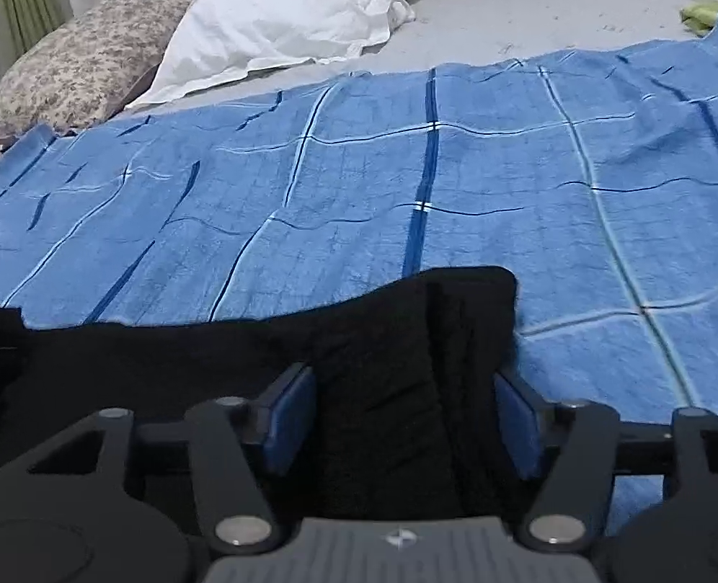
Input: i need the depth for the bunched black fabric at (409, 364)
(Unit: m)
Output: 0.160
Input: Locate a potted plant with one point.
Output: Not found
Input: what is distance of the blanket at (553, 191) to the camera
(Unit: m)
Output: 0.291
